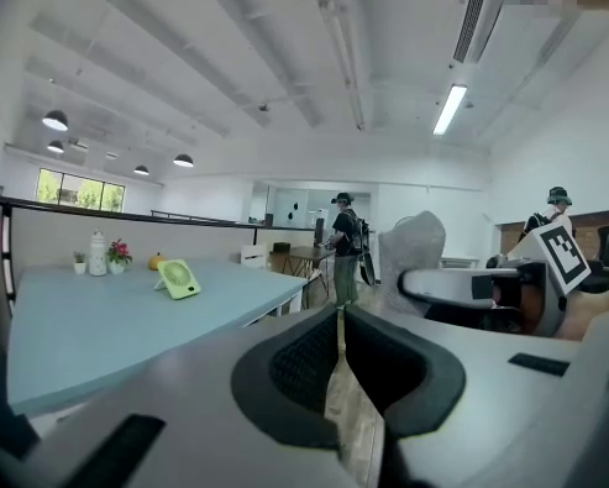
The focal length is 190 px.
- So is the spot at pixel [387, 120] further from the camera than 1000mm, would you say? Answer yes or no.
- yes
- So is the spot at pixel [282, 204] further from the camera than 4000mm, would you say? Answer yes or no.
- yes
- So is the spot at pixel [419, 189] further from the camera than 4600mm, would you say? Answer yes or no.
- no
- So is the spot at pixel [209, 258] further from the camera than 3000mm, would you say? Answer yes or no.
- no
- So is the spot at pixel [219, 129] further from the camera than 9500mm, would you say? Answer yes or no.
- no
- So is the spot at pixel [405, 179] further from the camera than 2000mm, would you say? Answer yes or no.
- yes
